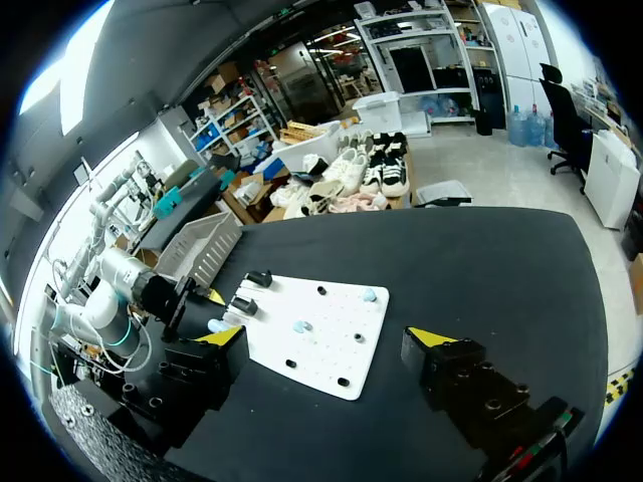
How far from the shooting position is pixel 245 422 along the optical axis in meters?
0.22

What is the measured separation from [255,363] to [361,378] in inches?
6.77

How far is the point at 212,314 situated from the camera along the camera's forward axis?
1.335 ft

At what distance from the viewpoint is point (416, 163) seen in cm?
189.0

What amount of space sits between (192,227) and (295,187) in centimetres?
58.1

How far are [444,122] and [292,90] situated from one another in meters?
2.65

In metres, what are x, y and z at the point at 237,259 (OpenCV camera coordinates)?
(-0.226, 0.019, 0.510)

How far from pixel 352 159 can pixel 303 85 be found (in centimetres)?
359.0

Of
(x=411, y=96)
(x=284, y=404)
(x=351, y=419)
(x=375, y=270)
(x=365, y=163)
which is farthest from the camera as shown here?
(x=411, y=96)

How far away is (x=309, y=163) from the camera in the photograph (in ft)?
3.40

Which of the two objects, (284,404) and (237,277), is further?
(237,277)

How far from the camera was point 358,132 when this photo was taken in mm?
1198

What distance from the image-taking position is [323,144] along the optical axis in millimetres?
1070

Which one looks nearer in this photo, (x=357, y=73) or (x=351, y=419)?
(x=351, y=419)

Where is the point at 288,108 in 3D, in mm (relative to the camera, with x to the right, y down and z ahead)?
(-646, -2499, 3043)

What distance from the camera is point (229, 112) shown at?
113.67 inches

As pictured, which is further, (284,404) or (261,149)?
(261,149)

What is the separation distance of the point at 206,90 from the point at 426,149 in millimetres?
4369

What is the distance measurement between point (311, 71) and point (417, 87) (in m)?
2.58

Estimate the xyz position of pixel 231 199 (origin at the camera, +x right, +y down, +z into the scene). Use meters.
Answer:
(-0.734, -0.412, 1.498)

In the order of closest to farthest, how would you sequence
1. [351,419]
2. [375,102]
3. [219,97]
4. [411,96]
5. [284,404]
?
[351,419] < [284,404] < [375,102] < [411,96] < [219,97]

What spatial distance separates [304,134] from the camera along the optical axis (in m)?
1.21

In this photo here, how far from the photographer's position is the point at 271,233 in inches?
20.47
